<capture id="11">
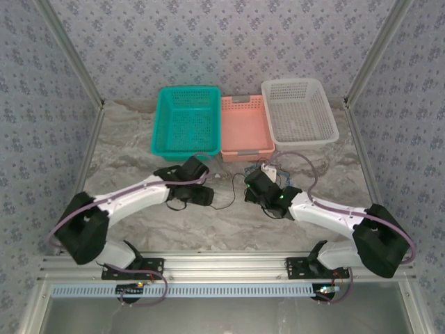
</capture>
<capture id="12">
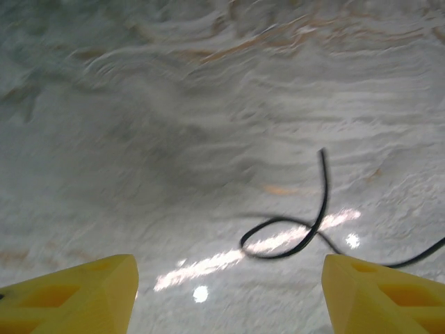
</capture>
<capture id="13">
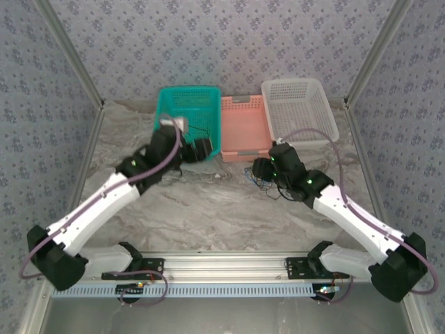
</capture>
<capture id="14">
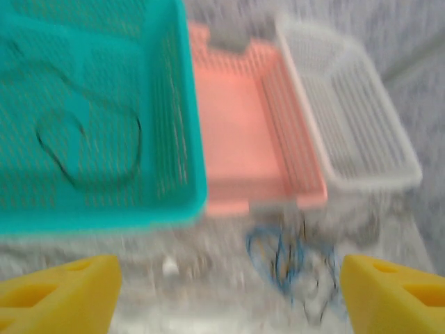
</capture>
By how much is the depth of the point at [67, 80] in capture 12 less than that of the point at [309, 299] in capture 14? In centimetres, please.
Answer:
28.6 cm
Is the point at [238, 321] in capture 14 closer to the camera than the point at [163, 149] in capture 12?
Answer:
nope
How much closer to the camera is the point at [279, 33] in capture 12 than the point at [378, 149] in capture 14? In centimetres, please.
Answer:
43.5 cm
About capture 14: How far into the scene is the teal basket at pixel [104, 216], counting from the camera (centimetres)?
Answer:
23.2 cm
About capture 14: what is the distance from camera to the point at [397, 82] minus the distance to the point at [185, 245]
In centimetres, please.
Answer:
38.3 cm
